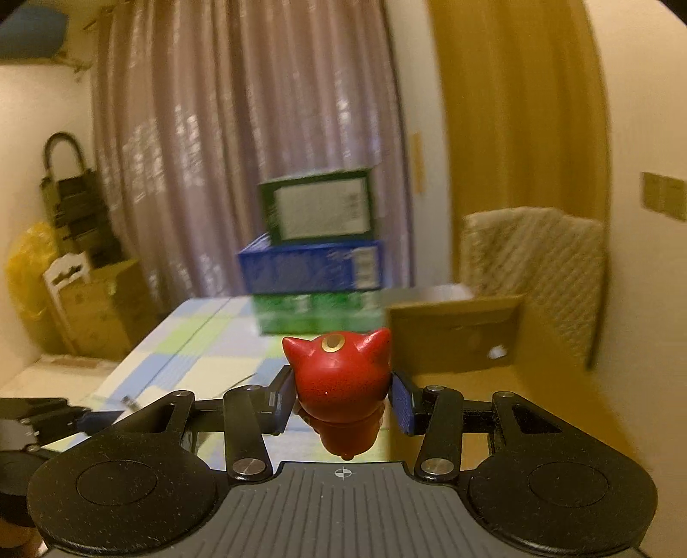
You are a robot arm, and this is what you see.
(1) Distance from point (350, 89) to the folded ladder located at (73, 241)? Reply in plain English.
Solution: My estimate is 1.745 meters.
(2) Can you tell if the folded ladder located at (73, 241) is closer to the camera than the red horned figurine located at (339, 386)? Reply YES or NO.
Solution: NO
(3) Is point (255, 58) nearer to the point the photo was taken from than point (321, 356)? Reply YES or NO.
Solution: NO
